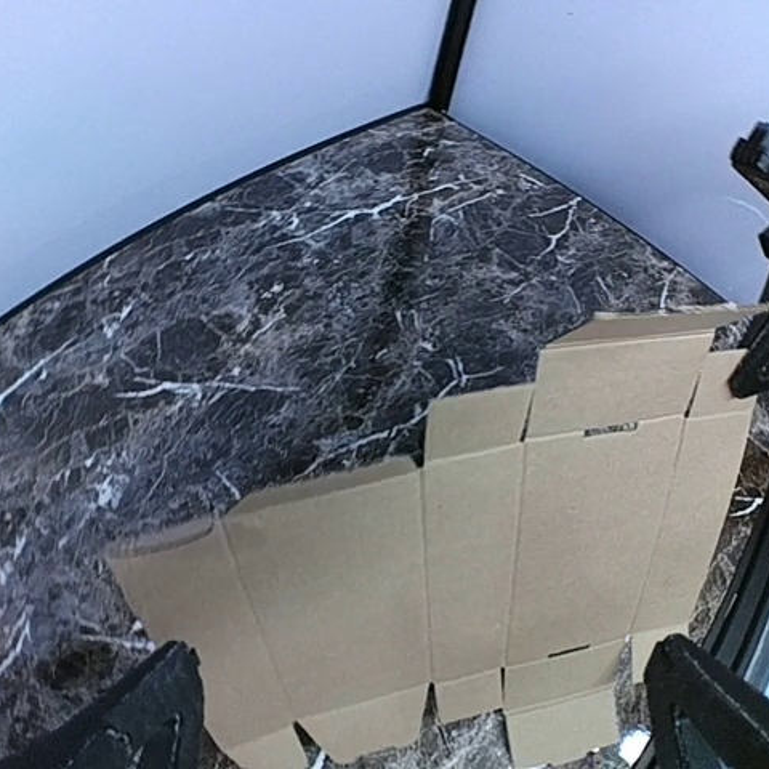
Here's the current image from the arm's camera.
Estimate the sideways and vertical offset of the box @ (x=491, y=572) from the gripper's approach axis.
right by 0.035 m and down by 0.115 m
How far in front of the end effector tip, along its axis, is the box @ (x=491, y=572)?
about 0.152 m
